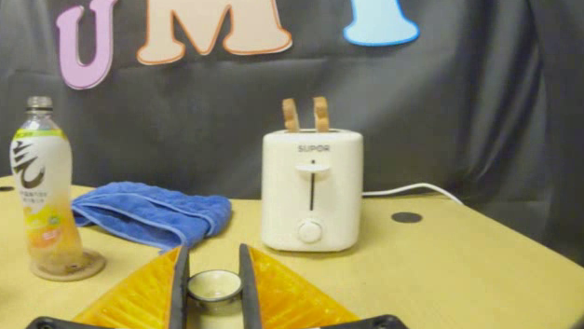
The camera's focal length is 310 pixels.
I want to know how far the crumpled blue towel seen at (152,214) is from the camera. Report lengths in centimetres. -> 40.4 cm
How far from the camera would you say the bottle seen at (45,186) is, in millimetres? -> 227 mm
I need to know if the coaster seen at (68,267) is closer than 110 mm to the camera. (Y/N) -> N
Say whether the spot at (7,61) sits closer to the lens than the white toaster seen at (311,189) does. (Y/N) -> N
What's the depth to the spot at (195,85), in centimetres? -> 66.8 cm
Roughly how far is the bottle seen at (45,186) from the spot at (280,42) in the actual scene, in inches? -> 23.4 in
